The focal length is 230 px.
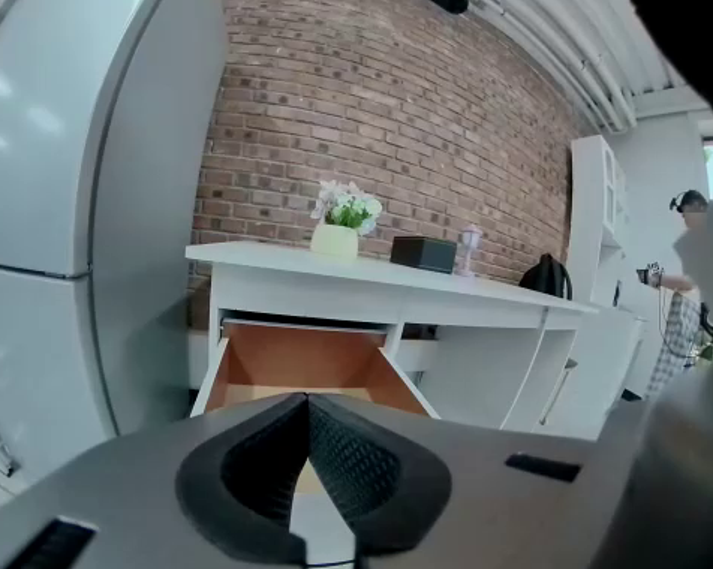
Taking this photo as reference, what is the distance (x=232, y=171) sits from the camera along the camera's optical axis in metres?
0.710

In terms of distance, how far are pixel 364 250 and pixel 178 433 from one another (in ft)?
3.026

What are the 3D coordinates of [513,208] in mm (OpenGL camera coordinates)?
(934, 435, -1225)

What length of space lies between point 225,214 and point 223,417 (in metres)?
0.849

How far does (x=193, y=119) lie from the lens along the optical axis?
47.4 centimetres

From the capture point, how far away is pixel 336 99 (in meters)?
0.781

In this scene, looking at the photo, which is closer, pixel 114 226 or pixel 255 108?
pixel 114 226

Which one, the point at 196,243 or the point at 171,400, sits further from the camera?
the point at 196,243

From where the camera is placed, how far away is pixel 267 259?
26.6cm

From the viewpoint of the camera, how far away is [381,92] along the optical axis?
836mm

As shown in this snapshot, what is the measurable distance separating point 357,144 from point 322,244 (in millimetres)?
553

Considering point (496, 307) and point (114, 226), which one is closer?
point (114, 226)

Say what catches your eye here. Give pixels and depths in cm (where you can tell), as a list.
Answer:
- tall white fridge [59,198]
- open drawer [306,366]: 37.2 cm
- flower pot [337,241]: 56.5 cm
- dark box [423,253]: 66.8 cm

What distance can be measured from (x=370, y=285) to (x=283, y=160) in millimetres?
679

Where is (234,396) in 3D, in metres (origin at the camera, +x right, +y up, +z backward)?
(-0.194, -0.186, -0.316)

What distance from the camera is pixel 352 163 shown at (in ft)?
2.820

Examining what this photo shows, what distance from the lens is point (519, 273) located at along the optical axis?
1347 mm

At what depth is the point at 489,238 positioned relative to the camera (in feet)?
3.901
